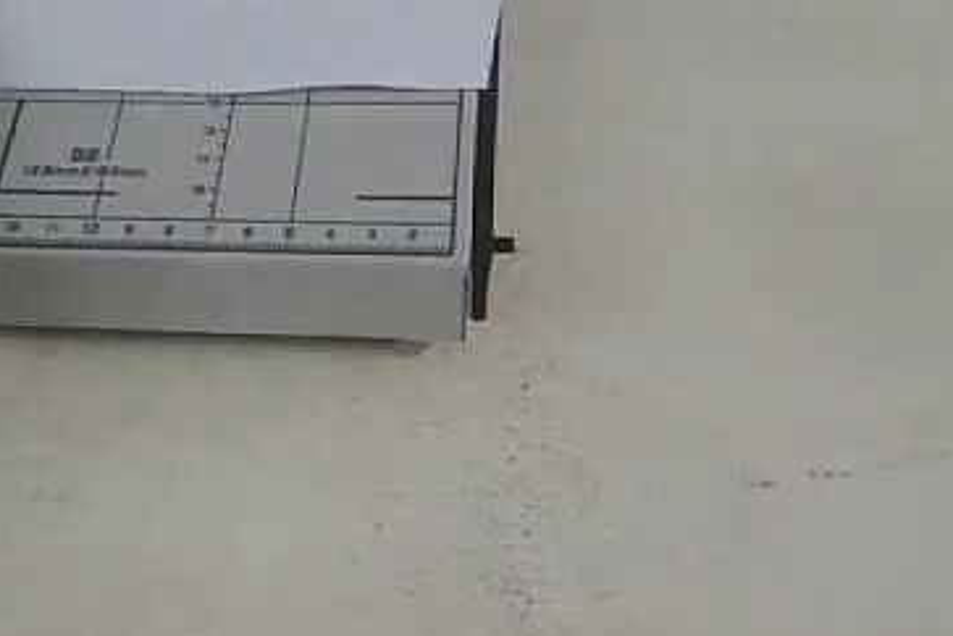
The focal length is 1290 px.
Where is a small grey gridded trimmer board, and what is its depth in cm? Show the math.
Position in the image: (311, 211)
Edge pixels: (132, 328), (138, 97)
Apparent size = sqrt((138 - 132)**2 + (328 - 97)**2) = 231 px
True size ~ 6.1 cm
Depth = focal length * true size / apparent size = 1290 * 6.1 / 231 = 34.1 cm
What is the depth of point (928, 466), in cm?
30.9
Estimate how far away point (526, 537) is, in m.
0.31
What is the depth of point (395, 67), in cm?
34.1
